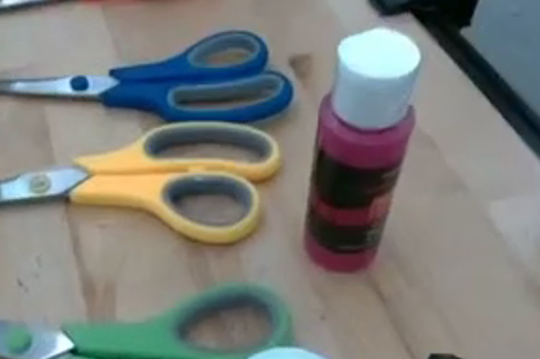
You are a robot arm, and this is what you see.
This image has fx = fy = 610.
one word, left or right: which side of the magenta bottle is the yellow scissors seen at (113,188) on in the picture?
Left
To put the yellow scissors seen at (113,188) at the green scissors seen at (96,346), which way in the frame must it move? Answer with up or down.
Down
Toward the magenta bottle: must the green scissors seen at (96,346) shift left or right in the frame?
Right
